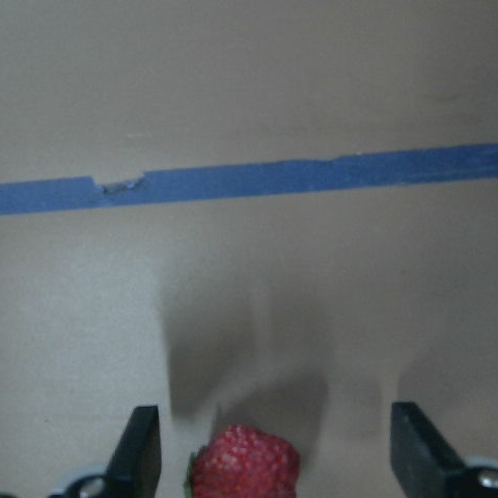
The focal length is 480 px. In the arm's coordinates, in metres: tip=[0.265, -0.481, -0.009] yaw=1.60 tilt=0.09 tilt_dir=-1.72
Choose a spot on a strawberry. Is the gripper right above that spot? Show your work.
Strawberry: pixel (246, 462)
Spot straight below the gripper: (273, 423)
Offset right in the picture ≈ -0.007 m
Offset up in the picture ≈ 0.001 m
Picture right, in the arm's axes = (cos(yaw), sin(yaw)) = (cos(1.60), sin(1.60)) = (-0.029, 1.000)
Picture up, in the arm's axes = (-sin(yaw), cos(yaw)) = (-1.000, -0.029)
Move = offset right · picture right + offset up · picture up = -0.007 · (-0.029, 1.000) + 0.001 · (-1.000, -0.029) = (-0.001, -0.007) m
New position = tip + move = (0.265, -0.481) + (-0.001, -0.007) = (0.264, -0.488) m
Distance to move = √((-0.001)² + (-0.007)²) = 0.007 m
Lined up (within 0.02 m)? 0.007 < 0.02, so yes
